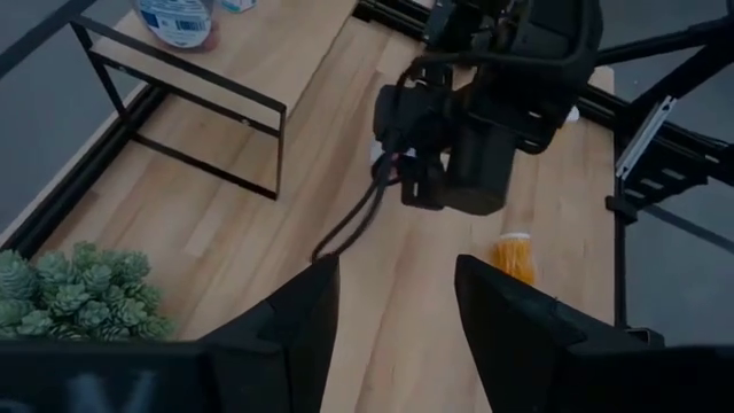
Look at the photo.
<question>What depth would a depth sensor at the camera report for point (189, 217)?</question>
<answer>455 millimetres</answer>
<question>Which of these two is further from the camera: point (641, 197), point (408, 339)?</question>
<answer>Point (641, 197)</answer>
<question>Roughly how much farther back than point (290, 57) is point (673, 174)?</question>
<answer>356 millimetres</answer>
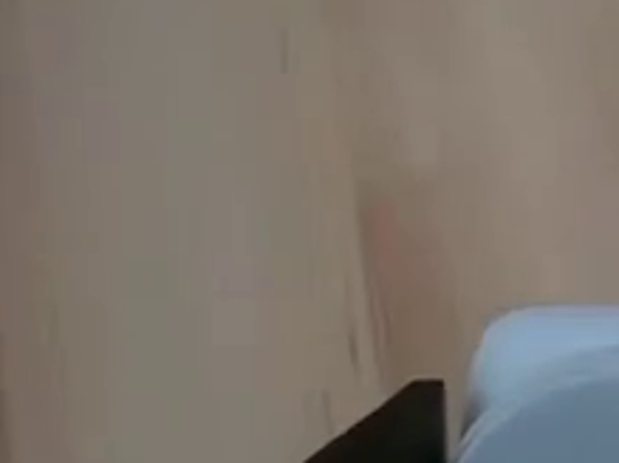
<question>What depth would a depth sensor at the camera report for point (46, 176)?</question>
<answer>307 millimetres</answer>
